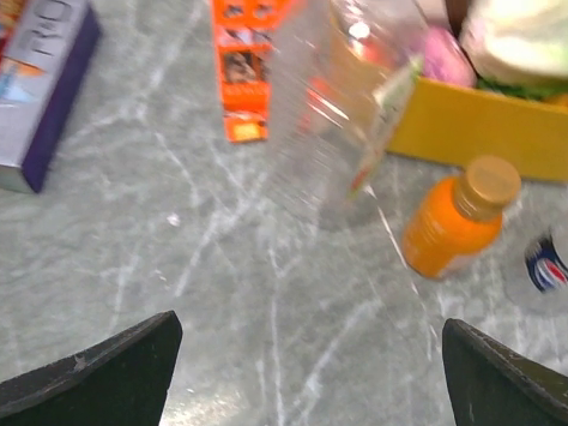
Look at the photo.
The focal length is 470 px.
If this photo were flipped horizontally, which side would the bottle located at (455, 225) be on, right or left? left
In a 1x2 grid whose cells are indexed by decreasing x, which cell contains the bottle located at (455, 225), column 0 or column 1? column 0
